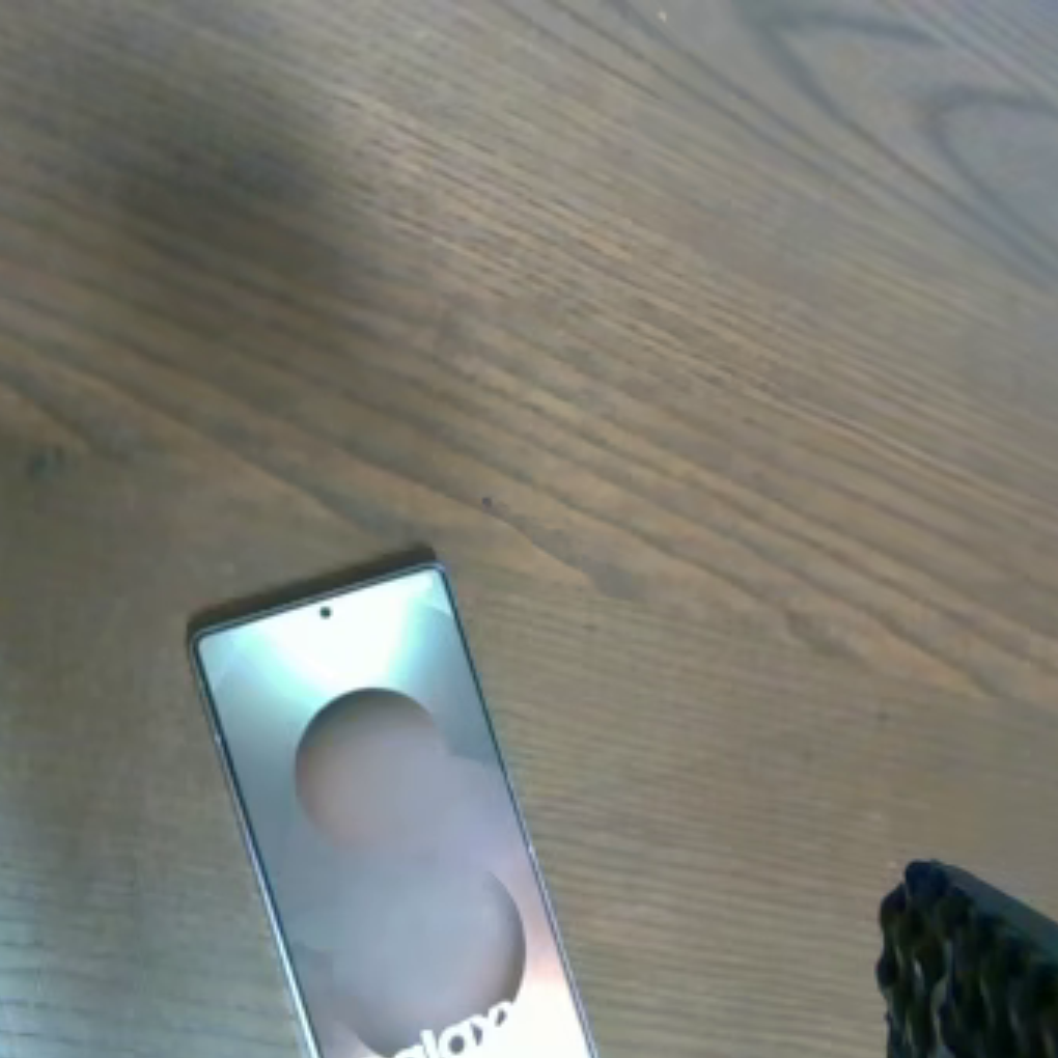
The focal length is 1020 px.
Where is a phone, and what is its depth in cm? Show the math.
Position in the image: (374, 795)
Edge pixels: (265, 903), (521, 824)
Apparent span = √((521 − 265)² + (903 − 824)²) = 268 px
Actual span ≈ 7.7 cm
Distance from the camera = focal length × actual span ÷ apparent span = 1020 × 7.7 ÷ 268 = 29.3 cm
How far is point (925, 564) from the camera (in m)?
0.394
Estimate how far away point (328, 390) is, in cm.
30.7
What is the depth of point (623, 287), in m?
0.357
